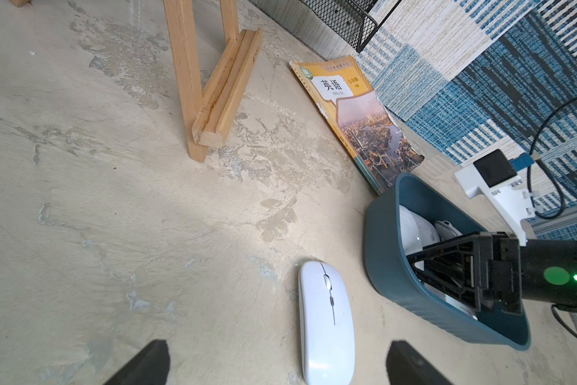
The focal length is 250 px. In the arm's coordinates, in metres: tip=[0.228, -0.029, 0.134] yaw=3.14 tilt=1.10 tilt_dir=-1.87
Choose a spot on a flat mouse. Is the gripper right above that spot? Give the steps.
Flat mouse: pixel (324, 326)
Where the gripper would land: (202, 362)
Error right in the picture ≈ 0.096 m
Error up in the picture ≈ 0.025 m
Picture right, in the arm's axes = (cos(yaw), sin(yaw)) = (cos(3.14), sin(3.14)) = (-1.000, 0.002)
Picture up, in the arm's axes = (-sin(yaw), cos(yaw)) = (-0.002, -1.000)
Move = error right × picture right + error up × picture up = 0.096 × (-1.000, 0.002) + 0.025 × (-0.002, -1.000) = (-0.096, -0.025) m
Target = tip + move = (0.228, -0.029) + (-0.096, -0.025) = (0.132, -0.054) m
Distance to move = √((-0.096)² + (-0.025)²) = 0.099 m
Lined up (within 0.02 m)? 0.099 ≥ 0.02, so no
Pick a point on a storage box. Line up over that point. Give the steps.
Storage box: pixel (386, 261)
Where the gripper would land: (202, 362)
Error right in the picture ≈ 0.175 m
Error up in the picture ≈ 0.090 m
Picture right, in the arm's axes = (cos(yaw), sin(yaw)) = (cos(3.14), sin(3.14)) = (-1.000, 0.002)
Picture up, in the arm's axes = (-sin(yaw), cos(yaw)) = (-0.002, -1.000)
Move = error right × picture right + error up × picture up = 0.175 × (-1.000, 0.002) + 0.090 × (-0.002, -1.000) = (-0.175, -0.090) m
Target = tip + move = (0.228, -0.029) + (-0.175, -0.090) = (0.053, -0.119) m
Distance to move = √((-0.175)² + (-0.090)²) = 0.197 m
Lined up to begin with (within 0.02 m)? 0.197 ≥ 0.02, so no
